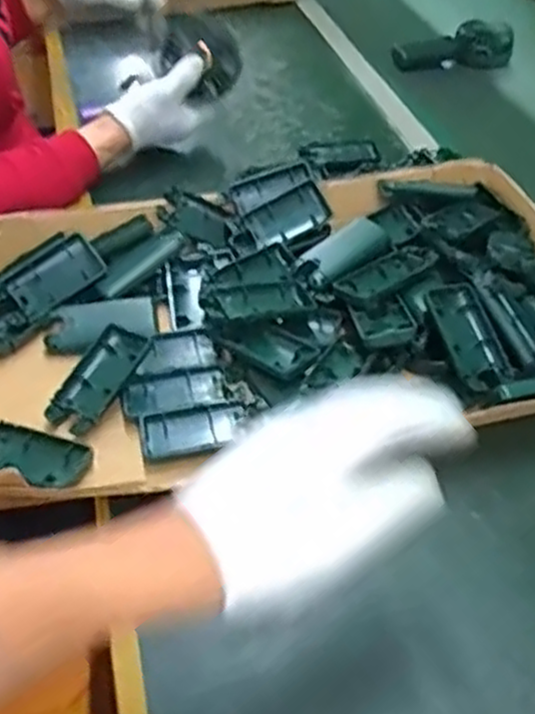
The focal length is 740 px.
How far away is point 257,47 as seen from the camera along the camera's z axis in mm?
1134

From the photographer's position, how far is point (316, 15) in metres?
1.283

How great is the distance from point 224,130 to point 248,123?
0.032m

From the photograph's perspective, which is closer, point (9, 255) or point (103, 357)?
point (103, 357)

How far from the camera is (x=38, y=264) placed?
66.9 centimetres

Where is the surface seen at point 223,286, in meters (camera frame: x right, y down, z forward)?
(-0.036, -0.059, 0.648)

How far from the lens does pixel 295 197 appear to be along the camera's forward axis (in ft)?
2.334

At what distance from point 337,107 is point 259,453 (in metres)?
0.751

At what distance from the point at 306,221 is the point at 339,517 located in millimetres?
420

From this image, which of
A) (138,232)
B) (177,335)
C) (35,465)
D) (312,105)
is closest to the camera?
(35,465)

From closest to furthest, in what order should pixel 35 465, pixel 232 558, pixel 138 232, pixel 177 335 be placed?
1. pixel 232 558
2. pixel 35 465
3. pixel 177 335
4. pixel 138 232

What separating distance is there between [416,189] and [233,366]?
0.898 ft

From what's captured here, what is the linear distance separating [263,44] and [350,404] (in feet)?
3.000

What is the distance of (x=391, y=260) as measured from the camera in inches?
26.02

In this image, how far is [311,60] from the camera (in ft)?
3.618

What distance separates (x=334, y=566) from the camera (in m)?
0.330

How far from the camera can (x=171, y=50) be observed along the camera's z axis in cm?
87.2

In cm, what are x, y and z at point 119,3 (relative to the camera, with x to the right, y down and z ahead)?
(-18.6, -45.0, 100.4)

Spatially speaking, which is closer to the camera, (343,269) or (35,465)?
(35,465)

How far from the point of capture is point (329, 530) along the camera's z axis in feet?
1.099

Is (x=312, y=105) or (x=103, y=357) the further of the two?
(x=312, y=105)

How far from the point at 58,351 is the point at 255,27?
0.761m

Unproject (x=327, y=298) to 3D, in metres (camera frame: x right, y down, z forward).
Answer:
(0.052, -0.050, 0.647)
